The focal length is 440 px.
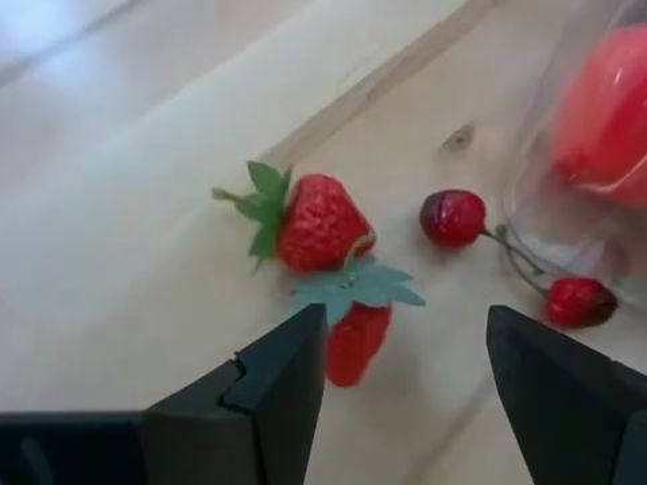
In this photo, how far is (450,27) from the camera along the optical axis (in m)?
0.197

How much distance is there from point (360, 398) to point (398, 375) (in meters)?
0.015

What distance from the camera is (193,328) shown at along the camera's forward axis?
0.500 feet

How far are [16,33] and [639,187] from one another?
24.6cm

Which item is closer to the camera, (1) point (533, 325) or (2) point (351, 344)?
(1) point (533, 325)

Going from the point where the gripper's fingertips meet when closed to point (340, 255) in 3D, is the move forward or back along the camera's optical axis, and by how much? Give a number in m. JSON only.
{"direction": "forward", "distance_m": 0.033}

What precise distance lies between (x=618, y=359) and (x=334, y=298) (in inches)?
4.27

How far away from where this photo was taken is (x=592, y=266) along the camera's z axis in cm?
16.0

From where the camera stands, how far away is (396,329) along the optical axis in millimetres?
152

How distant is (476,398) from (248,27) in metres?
0.176

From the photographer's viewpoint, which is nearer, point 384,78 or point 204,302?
point 204,302

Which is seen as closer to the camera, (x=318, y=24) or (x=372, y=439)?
(x=372, y=439)

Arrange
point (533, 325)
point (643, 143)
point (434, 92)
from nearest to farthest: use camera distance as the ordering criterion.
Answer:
point (533, 325), point (643, 143), point (434, 92)

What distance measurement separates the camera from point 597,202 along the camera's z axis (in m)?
0.169

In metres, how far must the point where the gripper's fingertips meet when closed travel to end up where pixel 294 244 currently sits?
0.048

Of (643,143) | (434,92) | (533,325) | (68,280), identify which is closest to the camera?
(533,325)

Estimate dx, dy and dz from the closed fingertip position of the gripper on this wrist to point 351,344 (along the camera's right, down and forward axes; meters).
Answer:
(-0.013, 0.011, 0.028)

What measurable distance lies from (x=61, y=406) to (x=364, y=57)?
0.172 m

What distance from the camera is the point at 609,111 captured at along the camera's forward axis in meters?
0.133

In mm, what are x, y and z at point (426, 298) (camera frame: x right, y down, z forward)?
(38, 20, 156)

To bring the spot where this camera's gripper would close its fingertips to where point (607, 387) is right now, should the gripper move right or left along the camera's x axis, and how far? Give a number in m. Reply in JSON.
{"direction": "right", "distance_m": 0.021}

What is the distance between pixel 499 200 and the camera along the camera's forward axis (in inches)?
6.65

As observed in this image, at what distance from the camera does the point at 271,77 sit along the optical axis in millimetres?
185

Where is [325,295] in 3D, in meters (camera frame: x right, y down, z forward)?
(0.001, 0.017, 0.137)

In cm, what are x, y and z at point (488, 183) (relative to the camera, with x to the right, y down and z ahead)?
(6.7, -2.4, 17.1)

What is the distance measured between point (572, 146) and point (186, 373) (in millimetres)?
153

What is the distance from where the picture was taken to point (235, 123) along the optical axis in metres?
0.178
